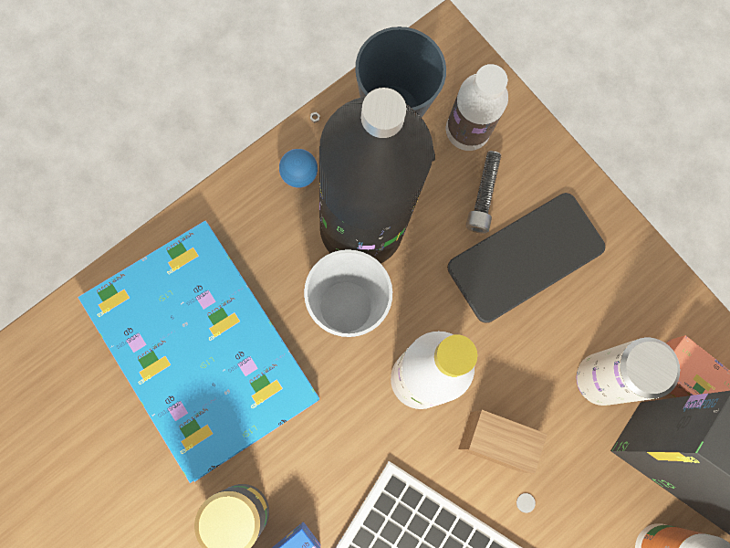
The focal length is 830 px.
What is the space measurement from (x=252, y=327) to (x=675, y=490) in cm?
44.0

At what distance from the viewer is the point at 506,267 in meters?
0.855

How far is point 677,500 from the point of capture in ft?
2.704

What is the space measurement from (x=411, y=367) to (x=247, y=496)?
0.173m

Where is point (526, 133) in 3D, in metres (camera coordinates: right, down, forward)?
(0.175, -0.151, 0.894)

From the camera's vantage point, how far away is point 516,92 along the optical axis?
903 millimetres

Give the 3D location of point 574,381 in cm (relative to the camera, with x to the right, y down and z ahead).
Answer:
(21.3, 10.9, 84.3)

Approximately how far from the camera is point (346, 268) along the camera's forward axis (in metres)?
0.808

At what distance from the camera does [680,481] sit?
75.5 centimetres

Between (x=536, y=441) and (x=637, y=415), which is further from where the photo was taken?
(x=637, y=415)

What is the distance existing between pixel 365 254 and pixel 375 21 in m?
1.176

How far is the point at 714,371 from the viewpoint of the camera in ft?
2.657

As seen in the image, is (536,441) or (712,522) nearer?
(536,441)

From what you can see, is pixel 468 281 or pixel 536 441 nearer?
pixel 536 441

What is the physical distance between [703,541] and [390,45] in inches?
21.16

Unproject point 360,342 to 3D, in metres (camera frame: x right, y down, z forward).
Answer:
(-0.004, 0.069, 0.839)

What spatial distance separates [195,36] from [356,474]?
4.127 feet

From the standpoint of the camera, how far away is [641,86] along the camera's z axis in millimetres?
1820

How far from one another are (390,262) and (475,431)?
0.648 ft

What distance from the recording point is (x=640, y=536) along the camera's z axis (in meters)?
0.810

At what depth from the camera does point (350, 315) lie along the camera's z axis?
84.0cm
